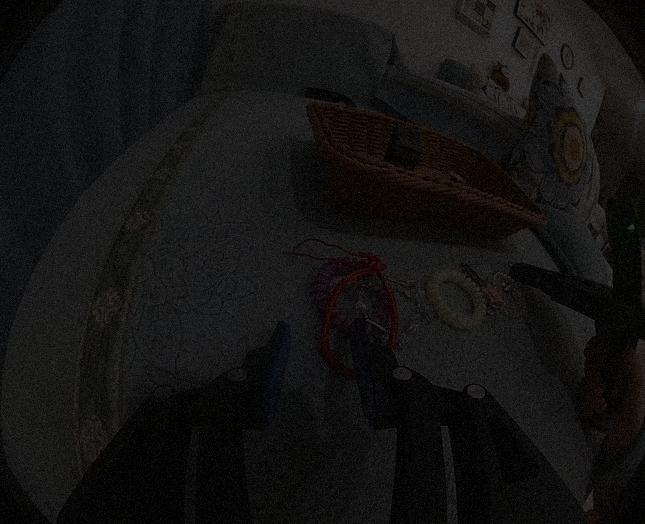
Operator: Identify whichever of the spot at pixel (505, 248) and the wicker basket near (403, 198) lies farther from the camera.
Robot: the spot at pixel (505, 248)
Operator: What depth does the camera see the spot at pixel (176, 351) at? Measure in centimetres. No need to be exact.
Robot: about 11 cm
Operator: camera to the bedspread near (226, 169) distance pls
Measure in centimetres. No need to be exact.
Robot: about 24 cm
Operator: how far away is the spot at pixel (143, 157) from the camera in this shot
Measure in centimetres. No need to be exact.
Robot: about 25 cm
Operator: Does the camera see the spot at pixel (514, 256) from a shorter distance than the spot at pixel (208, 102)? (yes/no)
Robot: yes
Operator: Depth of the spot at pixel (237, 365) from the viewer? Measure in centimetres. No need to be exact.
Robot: about 11 cm
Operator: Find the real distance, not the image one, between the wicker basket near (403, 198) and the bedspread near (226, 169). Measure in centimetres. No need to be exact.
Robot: about 18 cm
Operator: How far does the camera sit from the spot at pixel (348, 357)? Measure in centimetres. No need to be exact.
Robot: about 13 cm
